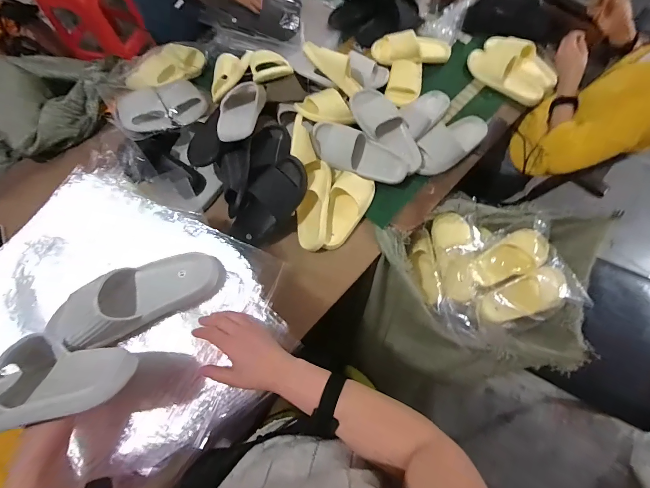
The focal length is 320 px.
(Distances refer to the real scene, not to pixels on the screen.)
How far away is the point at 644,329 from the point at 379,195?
96.6cm

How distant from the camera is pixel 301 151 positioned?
794mm

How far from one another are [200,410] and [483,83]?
120.0cm

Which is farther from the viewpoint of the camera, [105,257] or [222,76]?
[222,76]

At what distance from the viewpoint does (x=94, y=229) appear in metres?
0.562

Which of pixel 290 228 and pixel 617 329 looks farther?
pixel 617 329

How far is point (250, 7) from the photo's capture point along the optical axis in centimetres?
98.5

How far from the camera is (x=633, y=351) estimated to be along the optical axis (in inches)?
40.35

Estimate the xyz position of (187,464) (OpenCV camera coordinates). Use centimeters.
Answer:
(-21.2, 34.2, 50.3)

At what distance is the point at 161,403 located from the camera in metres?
0.480

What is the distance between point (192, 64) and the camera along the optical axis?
99.9 centimetres

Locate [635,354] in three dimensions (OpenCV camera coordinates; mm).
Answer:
(973, 345, 1022)

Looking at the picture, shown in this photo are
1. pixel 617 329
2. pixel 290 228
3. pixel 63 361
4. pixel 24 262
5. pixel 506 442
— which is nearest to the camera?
pixel 63 361

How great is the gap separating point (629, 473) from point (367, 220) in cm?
146.4

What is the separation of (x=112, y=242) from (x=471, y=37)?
1291 mm

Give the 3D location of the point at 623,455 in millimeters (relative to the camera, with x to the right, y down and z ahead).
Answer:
(1179, 832, 1298)

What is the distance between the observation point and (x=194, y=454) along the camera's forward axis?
0.507 m

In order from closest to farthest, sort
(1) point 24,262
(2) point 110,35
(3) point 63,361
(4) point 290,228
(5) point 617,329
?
1. (3) point 63,361
2. (1) point 24,262
3. (4) point 290,228
4. (5) point 617,329
5. (2) point 110,35

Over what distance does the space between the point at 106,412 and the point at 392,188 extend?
781 mm

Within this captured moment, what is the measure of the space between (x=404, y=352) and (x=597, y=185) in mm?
1573

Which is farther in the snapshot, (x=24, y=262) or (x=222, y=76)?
(x=222, y=76)

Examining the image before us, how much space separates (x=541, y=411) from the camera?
4.388 feet

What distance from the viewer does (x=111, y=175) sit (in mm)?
602
